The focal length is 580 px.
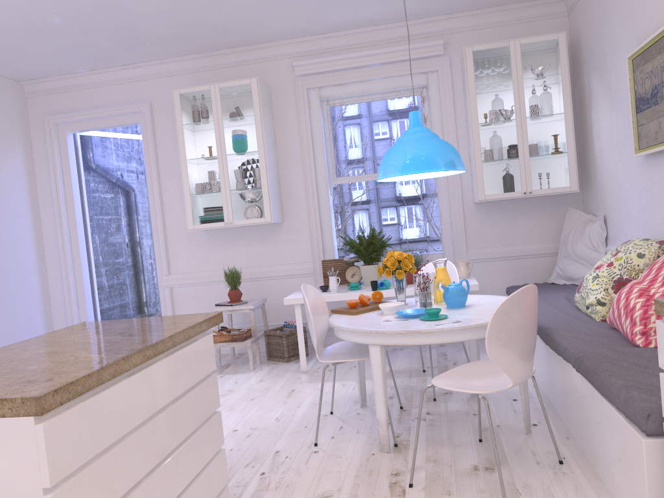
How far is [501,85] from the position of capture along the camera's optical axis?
4.78 metres

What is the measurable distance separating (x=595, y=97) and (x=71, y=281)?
5213 mm

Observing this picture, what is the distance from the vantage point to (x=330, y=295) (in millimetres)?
4497

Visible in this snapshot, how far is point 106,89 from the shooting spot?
19.0 feet

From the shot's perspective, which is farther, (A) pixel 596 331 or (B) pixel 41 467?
(A) pixel 596 331

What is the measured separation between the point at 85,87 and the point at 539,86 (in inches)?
172

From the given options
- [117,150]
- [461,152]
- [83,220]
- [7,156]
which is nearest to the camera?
[461,152]

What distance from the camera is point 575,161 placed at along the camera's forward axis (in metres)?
4.72

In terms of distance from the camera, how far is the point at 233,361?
17.4 ft

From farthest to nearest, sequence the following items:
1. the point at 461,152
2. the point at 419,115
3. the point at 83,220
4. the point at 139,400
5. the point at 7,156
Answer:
the point at 83,220 > the point at 7,156 > the point at 461,152 > the point at 419,115 > the point at 139,400

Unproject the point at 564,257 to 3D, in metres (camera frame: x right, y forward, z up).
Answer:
(1.97, 4.89, -0.07)

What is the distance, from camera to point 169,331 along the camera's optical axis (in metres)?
2.05

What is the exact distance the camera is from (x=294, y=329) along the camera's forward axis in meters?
5.12

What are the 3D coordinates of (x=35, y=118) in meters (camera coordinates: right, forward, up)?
(-3.06, 5.95, 1.35)

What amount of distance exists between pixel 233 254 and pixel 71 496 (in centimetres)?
434

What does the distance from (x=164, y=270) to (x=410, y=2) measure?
3.40m

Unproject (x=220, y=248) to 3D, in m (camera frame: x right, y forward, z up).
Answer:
(-1.10, 5.69, 0.00)

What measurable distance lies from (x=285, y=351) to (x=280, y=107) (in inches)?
90.6

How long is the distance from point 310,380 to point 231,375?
80 cm

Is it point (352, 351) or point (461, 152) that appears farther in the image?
point (461, 152)

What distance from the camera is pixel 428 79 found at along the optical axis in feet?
17.4

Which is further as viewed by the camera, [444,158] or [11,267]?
[11,267]

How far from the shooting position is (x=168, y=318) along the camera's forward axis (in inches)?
94.9
